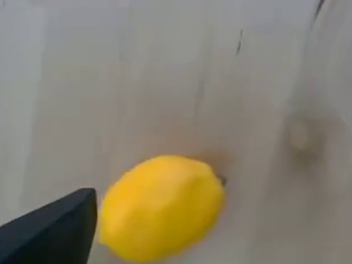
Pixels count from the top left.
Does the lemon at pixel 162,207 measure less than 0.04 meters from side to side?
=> no
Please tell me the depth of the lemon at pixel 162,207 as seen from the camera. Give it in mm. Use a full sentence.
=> The range from the camera to the lemon at pixel 162,207 is 177 millimeters.
